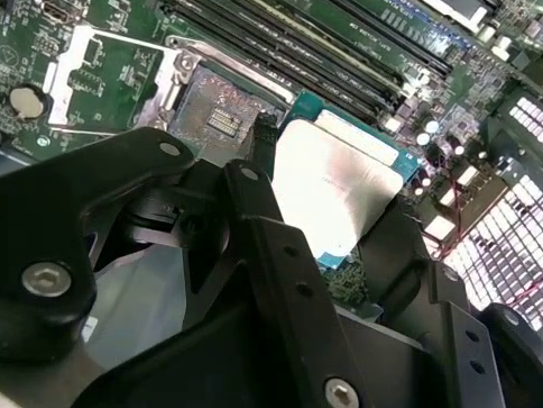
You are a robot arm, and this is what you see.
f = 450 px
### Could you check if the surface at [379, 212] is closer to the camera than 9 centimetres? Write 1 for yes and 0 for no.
0

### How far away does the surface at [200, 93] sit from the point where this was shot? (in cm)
27.5 centimetres

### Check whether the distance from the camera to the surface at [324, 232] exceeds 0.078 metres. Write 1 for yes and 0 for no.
1

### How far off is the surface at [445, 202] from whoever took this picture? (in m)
0.288 metres

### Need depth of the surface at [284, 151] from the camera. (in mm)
138 millimetres

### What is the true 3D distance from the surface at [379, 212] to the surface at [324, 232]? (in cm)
2.0 centimetres

